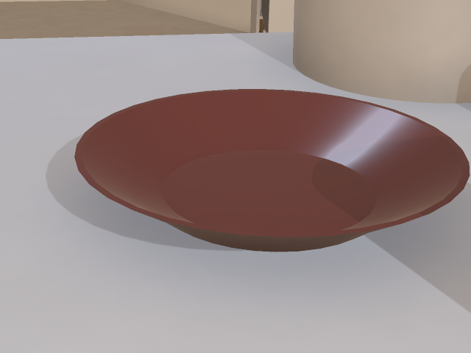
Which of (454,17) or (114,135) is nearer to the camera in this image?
(114,135)

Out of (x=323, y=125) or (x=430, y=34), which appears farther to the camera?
(x=430, y=34)

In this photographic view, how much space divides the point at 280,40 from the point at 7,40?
0.662ft

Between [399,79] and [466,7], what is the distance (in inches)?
2.17

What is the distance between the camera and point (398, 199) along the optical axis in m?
0.343

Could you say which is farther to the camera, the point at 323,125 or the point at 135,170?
the point at 323,125

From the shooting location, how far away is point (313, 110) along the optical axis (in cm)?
41.7

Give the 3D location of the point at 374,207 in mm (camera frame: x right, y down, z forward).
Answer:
(59, 13, 346)

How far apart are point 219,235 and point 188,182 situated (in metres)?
0.077

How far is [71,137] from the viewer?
424 mm

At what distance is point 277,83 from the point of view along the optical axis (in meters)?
0.520

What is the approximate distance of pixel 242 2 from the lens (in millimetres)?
4018

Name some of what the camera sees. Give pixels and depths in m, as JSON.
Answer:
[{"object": "plate", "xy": [271, 166], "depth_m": 0.385}]

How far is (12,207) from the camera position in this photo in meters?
0.347

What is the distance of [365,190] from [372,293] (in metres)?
0.080

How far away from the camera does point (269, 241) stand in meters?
0.294

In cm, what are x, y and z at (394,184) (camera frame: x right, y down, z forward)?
(6.9, 0.4, 35.9)

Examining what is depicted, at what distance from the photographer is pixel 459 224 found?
34.2 centimetres
